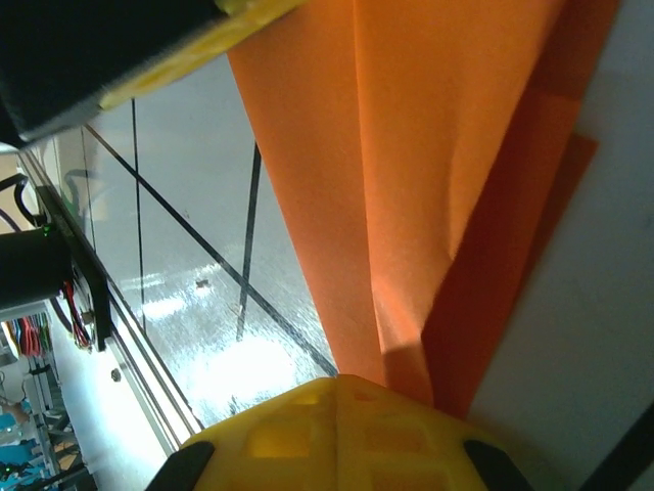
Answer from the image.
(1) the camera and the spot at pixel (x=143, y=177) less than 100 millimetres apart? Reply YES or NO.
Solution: NO
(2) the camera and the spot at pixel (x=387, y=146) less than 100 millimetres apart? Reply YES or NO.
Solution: YES
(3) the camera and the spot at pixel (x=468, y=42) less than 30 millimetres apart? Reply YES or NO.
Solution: NO
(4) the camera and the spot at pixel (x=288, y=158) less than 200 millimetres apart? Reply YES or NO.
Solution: YES
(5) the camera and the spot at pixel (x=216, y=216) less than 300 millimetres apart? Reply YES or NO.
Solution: YES
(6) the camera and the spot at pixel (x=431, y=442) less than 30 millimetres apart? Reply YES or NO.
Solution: NO
